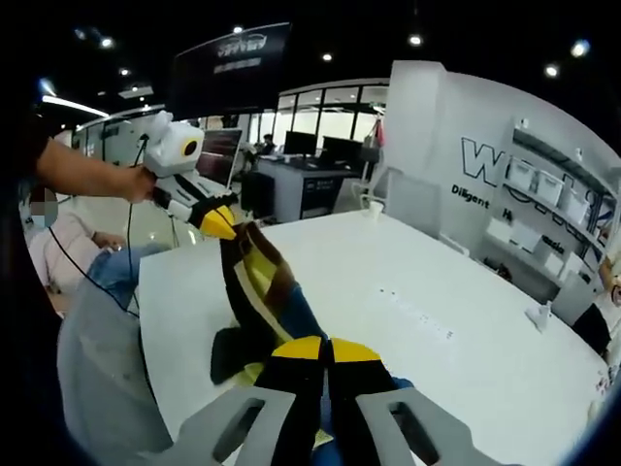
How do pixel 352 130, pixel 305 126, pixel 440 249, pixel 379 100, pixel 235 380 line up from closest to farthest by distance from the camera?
pixel 235 380
pixel 440 249
pixel 379 100
pixel 352 130
pixel 305 126

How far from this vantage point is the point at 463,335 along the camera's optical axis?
40.5cm

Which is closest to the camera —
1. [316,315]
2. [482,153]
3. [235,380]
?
[235,380]

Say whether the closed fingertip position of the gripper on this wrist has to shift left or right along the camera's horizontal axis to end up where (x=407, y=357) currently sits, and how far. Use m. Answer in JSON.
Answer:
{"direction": "right", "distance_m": 0.165}

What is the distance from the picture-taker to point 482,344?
1.221ft

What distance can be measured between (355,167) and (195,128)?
8.756ft

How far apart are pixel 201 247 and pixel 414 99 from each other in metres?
2.764

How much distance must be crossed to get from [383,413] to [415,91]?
2947 millimetres

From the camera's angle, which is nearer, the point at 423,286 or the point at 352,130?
the point at 423,286

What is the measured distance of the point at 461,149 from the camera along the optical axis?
188.6 cm

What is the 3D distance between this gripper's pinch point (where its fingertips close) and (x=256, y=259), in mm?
133

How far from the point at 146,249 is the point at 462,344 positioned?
1273mm

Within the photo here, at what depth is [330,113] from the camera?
3.728 m

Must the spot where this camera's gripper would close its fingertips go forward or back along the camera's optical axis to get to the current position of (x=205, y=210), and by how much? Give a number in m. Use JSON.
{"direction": "forward", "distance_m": 0.097}

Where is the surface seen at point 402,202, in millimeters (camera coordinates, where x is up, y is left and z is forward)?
(257, -508, 1218)

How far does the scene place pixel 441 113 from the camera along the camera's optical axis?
73.50 inches

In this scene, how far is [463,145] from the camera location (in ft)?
6.082

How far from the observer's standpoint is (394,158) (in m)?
2.389

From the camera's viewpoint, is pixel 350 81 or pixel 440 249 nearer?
pixel 440 249

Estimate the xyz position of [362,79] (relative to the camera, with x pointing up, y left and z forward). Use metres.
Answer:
(3.037, -0.749, 2.862)

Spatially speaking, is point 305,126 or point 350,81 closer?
point 350,81

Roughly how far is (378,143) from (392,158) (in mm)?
269

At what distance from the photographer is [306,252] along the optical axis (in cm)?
65.6

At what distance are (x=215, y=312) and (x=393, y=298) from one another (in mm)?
441

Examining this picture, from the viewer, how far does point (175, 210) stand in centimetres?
20.4

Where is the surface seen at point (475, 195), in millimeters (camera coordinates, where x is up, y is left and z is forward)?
(566, -1839, 1906)

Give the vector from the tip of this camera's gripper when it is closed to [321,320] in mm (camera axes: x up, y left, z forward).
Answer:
(-113, 12, 295)
